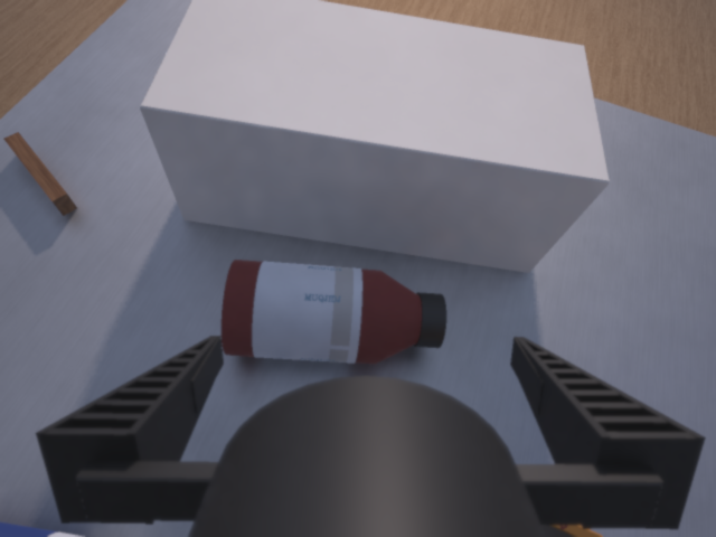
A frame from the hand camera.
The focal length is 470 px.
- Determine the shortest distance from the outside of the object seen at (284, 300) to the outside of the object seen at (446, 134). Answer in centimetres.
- 3.3 cm.
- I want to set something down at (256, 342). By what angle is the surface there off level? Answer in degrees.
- 65 degrees.
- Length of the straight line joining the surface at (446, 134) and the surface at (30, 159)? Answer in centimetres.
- 25.8 cm.
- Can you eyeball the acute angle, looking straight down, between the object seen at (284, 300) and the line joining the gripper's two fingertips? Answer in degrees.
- 1 degree.
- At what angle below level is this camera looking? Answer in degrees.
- 61 degrees.
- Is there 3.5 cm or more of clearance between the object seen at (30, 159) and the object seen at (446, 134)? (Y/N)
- Y.
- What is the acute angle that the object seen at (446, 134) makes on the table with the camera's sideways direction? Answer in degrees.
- 7 degrees.
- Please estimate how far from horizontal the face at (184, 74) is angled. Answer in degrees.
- 0 degrees.
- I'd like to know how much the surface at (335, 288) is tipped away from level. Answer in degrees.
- 7 degrees.
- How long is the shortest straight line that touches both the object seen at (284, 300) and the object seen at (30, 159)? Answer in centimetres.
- 12.1 cm.
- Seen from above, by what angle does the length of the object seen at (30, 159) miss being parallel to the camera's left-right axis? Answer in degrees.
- 47 degrees.
